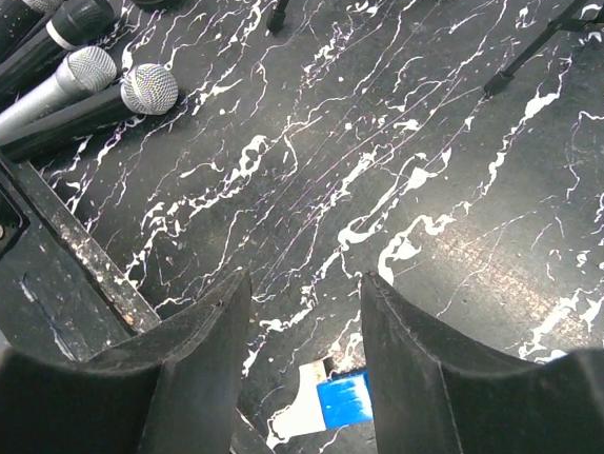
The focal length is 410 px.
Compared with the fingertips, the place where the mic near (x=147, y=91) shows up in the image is higher.
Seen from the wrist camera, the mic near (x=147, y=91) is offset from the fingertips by 15.9 centimeters to the left.
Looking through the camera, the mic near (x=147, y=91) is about 40.6 centimeters away.
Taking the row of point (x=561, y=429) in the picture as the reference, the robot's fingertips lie above it.
